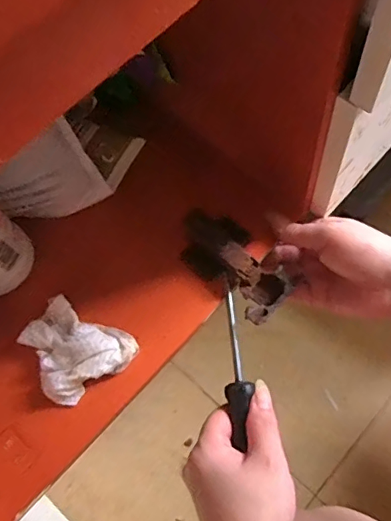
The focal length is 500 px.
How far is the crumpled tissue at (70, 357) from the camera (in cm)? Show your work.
Opposite edges: (120, 329), (53, 403)
Actual span ~ 7.4 cm
Span in pixels = sqrt((120 - 53)**2 + (403 - 329)**2) = 100 px
Depth = focal length * actual span / span in pixels = 500 * 7.4 / 100 = 37.0 cm
